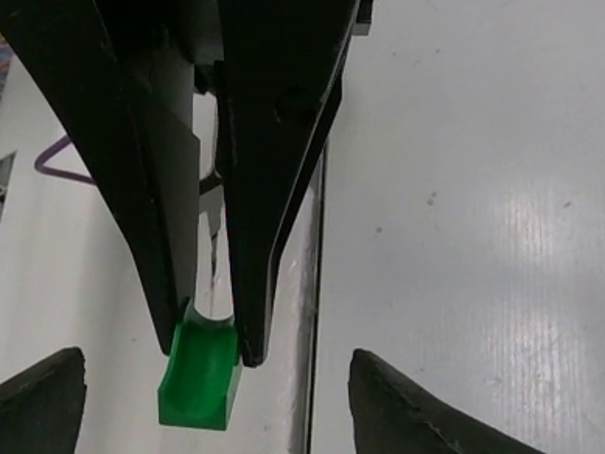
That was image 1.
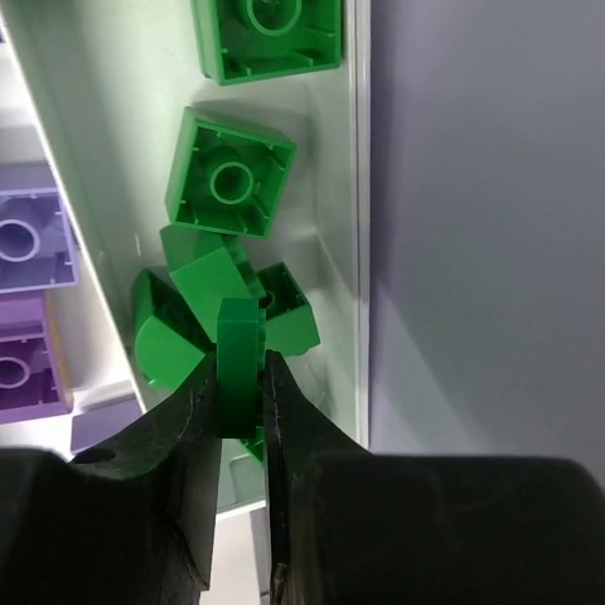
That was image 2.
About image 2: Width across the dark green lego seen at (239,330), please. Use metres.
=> About 0.01 metres across.
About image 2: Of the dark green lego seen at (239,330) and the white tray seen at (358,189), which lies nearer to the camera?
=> I'd say the dark green lego.
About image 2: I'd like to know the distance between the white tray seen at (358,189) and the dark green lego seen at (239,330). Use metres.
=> Around 0.06 metres, point to point.
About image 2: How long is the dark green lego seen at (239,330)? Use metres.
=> I'd say 0.04 metres.
